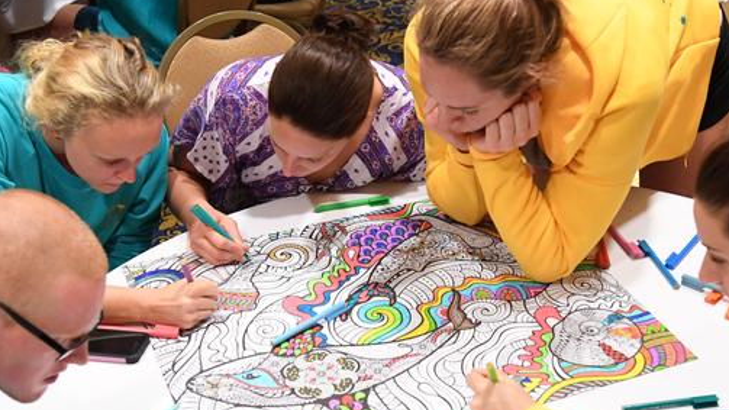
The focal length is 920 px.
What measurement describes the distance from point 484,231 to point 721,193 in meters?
0.71

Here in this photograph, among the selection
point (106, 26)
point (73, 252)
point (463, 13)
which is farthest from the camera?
point (106, 26)

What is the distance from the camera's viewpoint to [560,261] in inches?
64.7

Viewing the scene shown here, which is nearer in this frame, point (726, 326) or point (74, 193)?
point (726, 326)

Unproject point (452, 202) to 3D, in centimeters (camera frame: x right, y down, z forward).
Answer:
(18, -1, 182)

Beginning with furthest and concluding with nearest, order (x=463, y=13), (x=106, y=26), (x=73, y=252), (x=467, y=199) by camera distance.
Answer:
(x=106, y=26)
(x=467, y=199)
(x=463, y=13)
(x=73, y=252)

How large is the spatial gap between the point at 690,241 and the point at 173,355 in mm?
983

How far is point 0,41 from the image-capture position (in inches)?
120

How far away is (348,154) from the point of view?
1.95m

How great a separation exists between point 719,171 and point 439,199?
75 cm

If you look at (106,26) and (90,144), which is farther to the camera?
(106,26)

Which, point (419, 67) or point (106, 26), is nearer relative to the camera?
point (419, 67)

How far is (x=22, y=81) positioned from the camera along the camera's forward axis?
1.83m

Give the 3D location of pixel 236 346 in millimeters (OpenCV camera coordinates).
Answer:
(-211, 235, 1533)

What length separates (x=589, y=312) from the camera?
160 cm

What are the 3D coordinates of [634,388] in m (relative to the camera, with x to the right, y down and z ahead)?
(0.42, 0.29, 1.41)

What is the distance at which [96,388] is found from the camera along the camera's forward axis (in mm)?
1424

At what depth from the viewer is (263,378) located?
1463 millimetres

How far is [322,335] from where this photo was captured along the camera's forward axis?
5.10 ft

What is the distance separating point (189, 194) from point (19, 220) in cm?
80

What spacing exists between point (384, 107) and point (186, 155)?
17.9 inches

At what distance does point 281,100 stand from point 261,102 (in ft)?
0.55

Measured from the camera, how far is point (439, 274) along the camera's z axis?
170 cm
